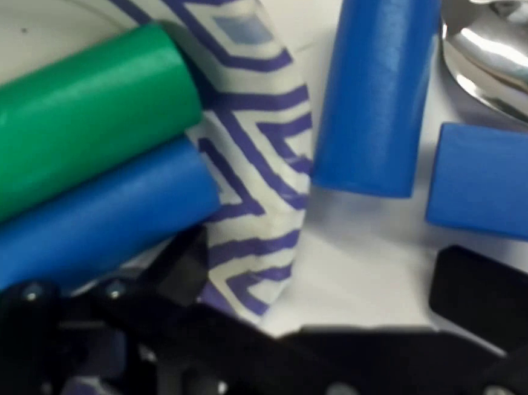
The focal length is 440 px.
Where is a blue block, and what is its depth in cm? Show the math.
Location: (502, 183)
Opposite edges: (494, 235), (512, 131)
Apparent size = sqrt((512 - 494)^2 + (235 - 131)^2) = 106 px
Real size ≈ 3.0 cm
Distance = focal length * real size / apparent size = 440 * 3.0 / 106 = 12.5 cm
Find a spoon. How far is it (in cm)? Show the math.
Location: (521, 62)
Opposite edges: (486, 105), (525, 0)
Apparent size = sqrt((525 - 486)^2 + (105 - 0)^2) = 112 px
Real size ≈ 3.7 cm
Distance = focal length * real size / apparent size = 440 * 3.7 / 112 = 14.5 cm
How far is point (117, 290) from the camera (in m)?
0.113
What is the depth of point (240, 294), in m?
0.151
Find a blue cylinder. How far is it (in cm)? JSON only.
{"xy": [377, 86], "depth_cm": 12.7}
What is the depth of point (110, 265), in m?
0.133
